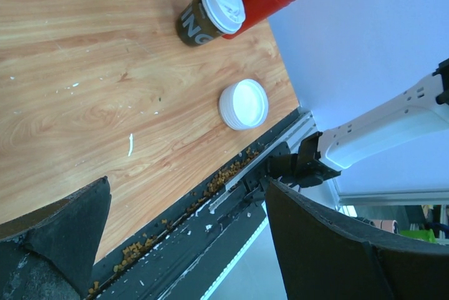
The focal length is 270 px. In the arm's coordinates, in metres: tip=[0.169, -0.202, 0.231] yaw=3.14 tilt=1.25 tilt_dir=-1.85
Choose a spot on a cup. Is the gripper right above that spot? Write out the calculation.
Cup: at (211, 18)
Going straight down, the gripper lands at: (66, 203)
Offset right in the picture ~ 0.152 m
Offset up in the picture ~ 0.283 m
Picture right, in the arm's axes = (cos(yaw), sin(yaw)) = (cos(3.14), sin(3.14)) = (-1.000, 0.002)
Picture up, in the arm's axes = (-sin(yaw), cos(yaw)) = (-0.002, -1.000)
Move = offset right * picture right + offset up * picture up = 0.152 * (-1.000, 0.002) + 0.283 * (-0.002, -1.000) = (-0.153, -0.283) m
Goal = tip + move = (0.169, -0.202) + (-0.153, -0.283) = (0.016, -0.485) m
Distance to move = sqrt((-0.153)**2 + (-0.283)**2) = 0.322 m
Lined up (within 0.02 m)? 0.322 >= 0.02, so no
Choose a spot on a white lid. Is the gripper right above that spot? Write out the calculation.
White lid: at (230, 24)
Going straight down, the gripper lands at: (66, 203)
Offset right in the picture ~ 0.182 m
Offset up in the picture ~ 0.281 m
Picture right, in the arm's axes = (cos(yaw), sin(yaw)) = (cos(3.14), sin(3.14)) = (-1.000, 0.002)
Picture up, in the arm's axes = (-sin(yaw), cos(yaw)) = (-0.002, -1.000)
Move = offset right * picture right + offset up * picture up = 0.182 * (-1.000, 0.002) + 0.281 * (-0.002, -1.000) = (-0.183, -0.281) m
Goal = tip + move = (0.169, -0.202) + (-0.183, -0.281) = (-0.014, -0.483) m
Distance to move = sqrt((-0.183)**2 + (-0.281)**2) = 0.335 m
Lined up (within 0.02 m)? 0.335 >= 0.02, so no
